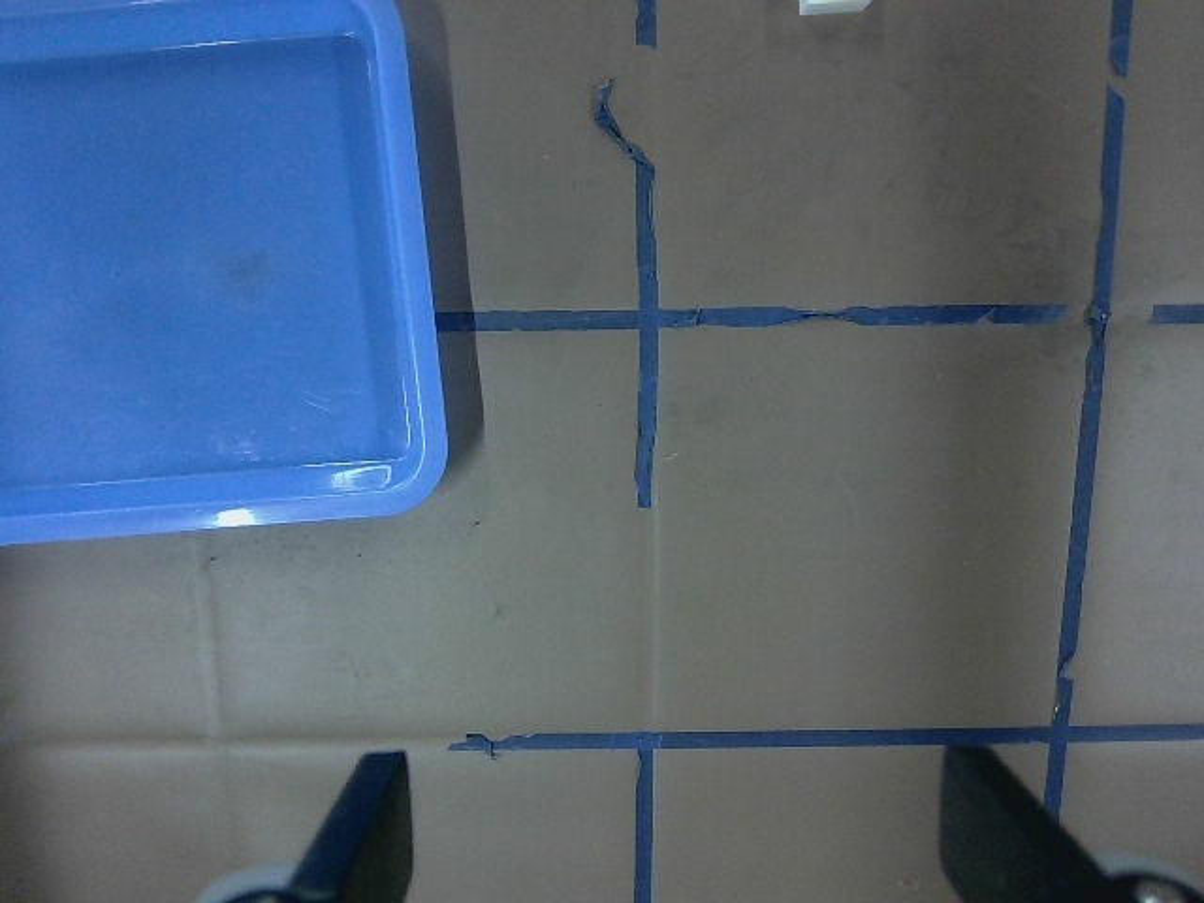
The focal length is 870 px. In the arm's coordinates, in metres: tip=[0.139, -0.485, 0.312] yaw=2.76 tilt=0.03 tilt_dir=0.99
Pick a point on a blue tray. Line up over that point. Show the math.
Blue tray: at (219, 362)
Where the gripper would land: (633, 488)
Error right in the image ~ -0.219 m
Error up in the image ~ 0.073 m
Image right, in the arm's axes = (cos(yaw), sin(yaw)) = (cos(2.76), sin(2.76)) = (-0.928, 0.372)
Image up, in the arm's axes = (-sin(yaw), cos(yaw)) = (-0.372, -0.928)
Move = error right * image right + error up * image up = -0.219 * (-0.928, 0.372) + 0.073 * (-0.372, -0.928) = (0.176, -0.149) m
Goal = tip + move = (0.139, -0.485) + (0.176, -0.149) = (0.315, -0.634) m
Distance to move = sqrt(0.176**2 + (-0.149)**2) = 0.231 m
Lined up before the move (within 0.02 m)? 0.231 >= 0.02, so no
